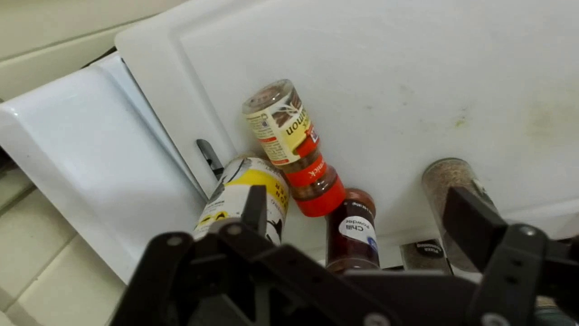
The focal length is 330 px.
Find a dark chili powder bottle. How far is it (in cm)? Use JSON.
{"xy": [350, 233], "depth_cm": 26.4}
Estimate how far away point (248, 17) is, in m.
0.25
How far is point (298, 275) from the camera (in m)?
0.09
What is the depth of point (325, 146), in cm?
29.3
